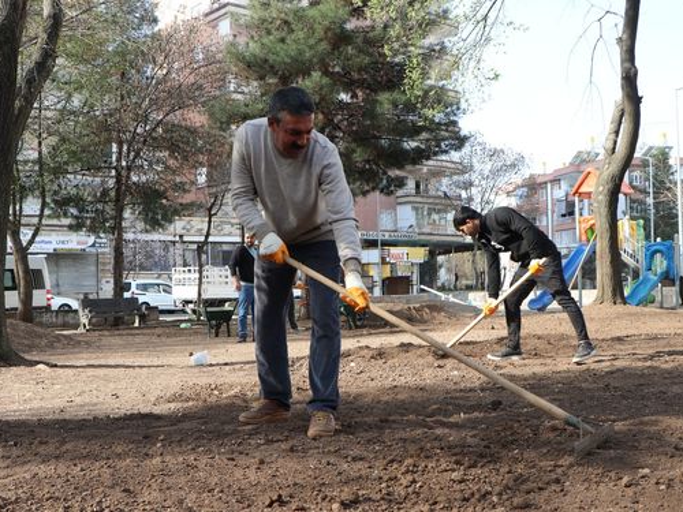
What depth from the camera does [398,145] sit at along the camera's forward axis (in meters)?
17.6

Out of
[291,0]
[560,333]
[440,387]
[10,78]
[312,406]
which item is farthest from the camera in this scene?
[291,0]

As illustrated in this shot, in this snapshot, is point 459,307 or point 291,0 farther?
point 459,307

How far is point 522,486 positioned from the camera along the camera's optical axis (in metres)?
2.82

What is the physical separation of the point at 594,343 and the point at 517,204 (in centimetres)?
4501

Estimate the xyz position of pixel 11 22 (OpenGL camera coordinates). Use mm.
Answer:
(-3334, 2361, -7766)

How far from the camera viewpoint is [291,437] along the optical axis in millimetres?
3516

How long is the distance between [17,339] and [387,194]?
9641 millimetres

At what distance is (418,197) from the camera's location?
50.9 m

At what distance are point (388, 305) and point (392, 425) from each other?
579 inches

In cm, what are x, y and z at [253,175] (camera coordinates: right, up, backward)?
(-44, 40, -386)

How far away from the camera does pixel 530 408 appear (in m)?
4.25

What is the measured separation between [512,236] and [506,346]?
4.23 feet

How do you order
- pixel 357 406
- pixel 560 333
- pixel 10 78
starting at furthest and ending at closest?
1. pixel 560 333
2. pixel 10 78
3. pixel 357 406

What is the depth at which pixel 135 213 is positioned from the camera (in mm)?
20766

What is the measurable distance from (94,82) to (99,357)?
27.7 feet

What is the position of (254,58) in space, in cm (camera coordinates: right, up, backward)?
(-191, 437, -1695)

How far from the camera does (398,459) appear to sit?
3109 millimetres

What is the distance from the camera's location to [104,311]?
18.2 meters

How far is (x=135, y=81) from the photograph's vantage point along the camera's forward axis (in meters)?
19.1

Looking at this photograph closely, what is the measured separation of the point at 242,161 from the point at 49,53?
573cm

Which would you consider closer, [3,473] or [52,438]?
[3,473]

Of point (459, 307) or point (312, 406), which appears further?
point (459, 307)
